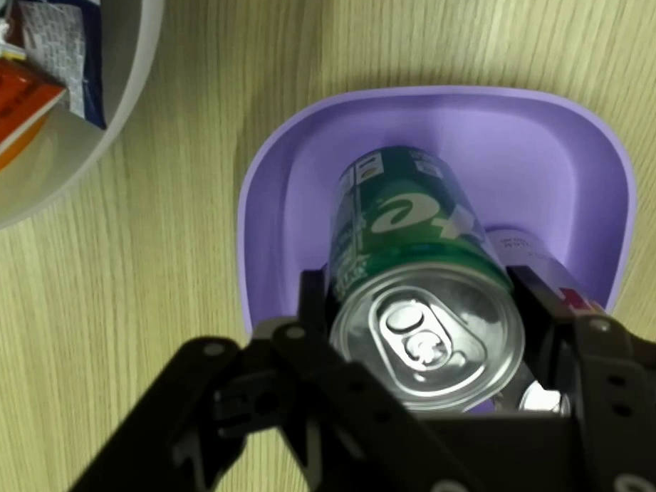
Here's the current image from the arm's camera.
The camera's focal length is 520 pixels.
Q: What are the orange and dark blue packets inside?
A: They are in the round, whitish container.
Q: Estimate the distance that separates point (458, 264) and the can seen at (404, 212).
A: 0.028 metres
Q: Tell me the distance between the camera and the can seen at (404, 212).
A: 0.160 metres
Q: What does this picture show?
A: A black robotic gripper holds a green drink can with a silver top over a purple tray on a light wood-grain surface, with part of a container of wrapped packets at the upper left.
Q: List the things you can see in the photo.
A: A black gripper, a green can, another can-like item in pale purple or white, a purple tray, a whitish container and some wrapped packets.
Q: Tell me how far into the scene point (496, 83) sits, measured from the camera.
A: 0.243 metres
